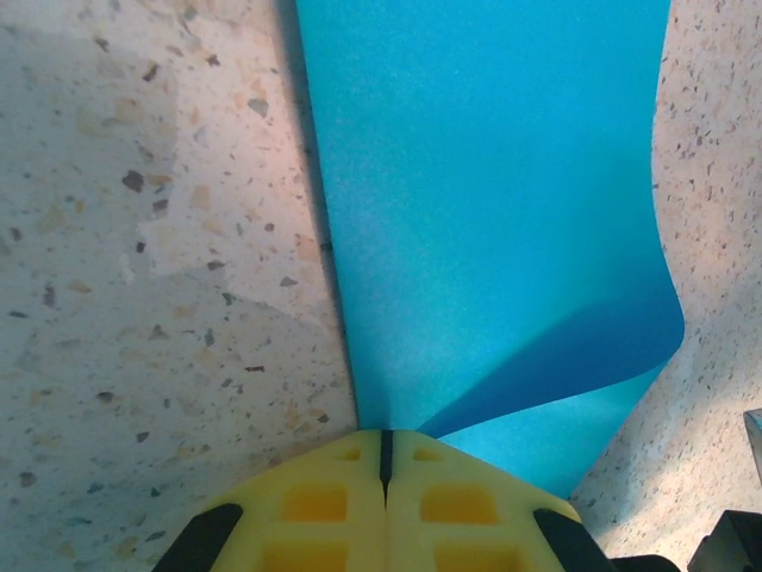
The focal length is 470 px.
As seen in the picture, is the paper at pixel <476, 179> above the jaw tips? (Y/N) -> Y.
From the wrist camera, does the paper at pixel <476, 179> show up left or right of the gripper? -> Right.
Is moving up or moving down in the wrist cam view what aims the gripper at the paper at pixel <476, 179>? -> Up.
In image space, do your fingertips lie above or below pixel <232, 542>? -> Above.
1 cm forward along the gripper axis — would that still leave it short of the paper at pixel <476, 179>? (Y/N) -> Y.
